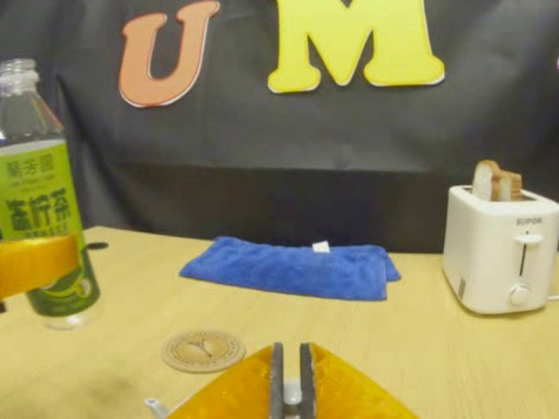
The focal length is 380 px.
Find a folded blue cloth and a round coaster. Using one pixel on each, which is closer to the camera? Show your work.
Folded blue cloth: at (289, 271), depth ~ 61.1 cm
Round coaster: at (203, 349), depth ~ 36.9 cm
Depths: 36.9 < 61.1
Closer to the camera: round coaster
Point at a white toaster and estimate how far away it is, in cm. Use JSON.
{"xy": [500, 250], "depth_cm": 39.9}
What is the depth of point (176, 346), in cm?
36.9
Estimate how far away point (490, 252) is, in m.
0.407
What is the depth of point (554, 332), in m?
0.343
